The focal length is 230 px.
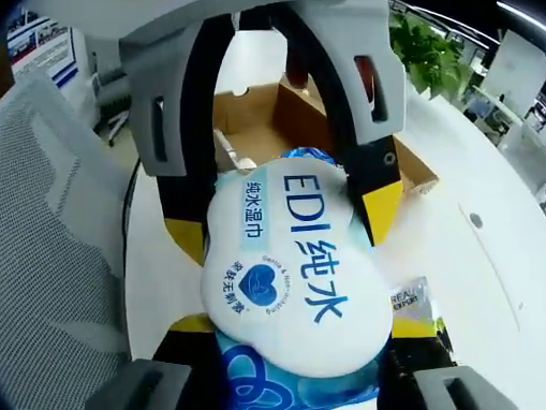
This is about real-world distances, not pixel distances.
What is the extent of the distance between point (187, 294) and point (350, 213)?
21.1 cm

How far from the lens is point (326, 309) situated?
7.1 centimetres

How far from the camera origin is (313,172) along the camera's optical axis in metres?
0.11

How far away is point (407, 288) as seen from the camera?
0.24 metres

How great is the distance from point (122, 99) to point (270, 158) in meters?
2.02

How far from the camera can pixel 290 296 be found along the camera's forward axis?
0.07 metres

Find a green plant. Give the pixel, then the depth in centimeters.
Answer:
(430, 47), 37.4 centimeters

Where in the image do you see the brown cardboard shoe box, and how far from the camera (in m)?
[269, 112], 0.413 m

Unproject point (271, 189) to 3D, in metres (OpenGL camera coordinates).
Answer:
(-0.001, 0.007, -0.103)

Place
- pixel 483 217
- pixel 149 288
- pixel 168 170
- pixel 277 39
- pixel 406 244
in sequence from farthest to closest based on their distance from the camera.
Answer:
1. pixel 277 39
2. pixel 483 217
3. pixel 406 244
4. pixel 149 288
5. pixel 168 170

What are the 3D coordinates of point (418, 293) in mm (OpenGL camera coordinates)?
(186, -116, -234)

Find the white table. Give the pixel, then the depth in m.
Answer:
(495,246), 0.283 m

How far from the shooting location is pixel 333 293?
0.245 ft

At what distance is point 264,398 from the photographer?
6.1 centimetres

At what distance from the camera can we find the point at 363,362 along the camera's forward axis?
6.1 cm

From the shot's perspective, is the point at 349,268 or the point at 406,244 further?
the point at 406,244

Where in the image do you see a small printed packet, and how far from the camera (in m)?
[411,299], 0.228 m

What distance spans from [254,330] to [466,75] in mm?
767

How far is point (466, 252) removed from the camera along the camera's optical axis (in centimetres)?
27.5

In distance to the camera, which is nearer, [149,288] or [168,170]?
[168,170]

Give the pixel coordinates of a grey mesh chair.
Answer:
[33,224]
